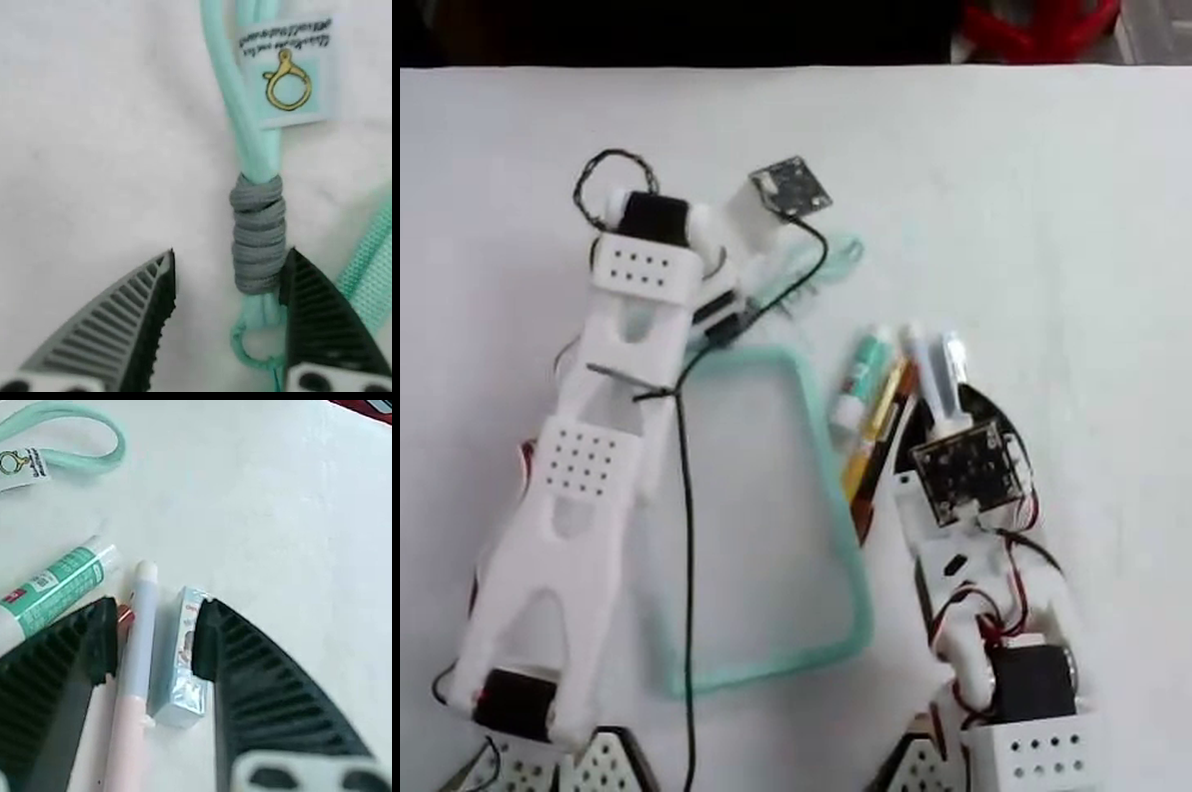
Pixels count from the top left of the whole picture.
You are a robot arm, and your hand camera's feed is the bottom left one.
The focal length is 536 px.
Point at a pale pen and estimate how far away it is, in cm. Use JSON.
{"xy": [132, 684], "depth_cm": 21.6}
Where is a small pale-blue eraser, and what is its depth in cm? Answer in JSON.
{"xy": [177, 659], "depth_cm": 21.9}
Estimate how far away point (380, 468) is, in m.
0.408
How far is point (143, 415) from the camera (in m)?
0.355
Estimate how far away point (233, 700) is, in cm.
10.0
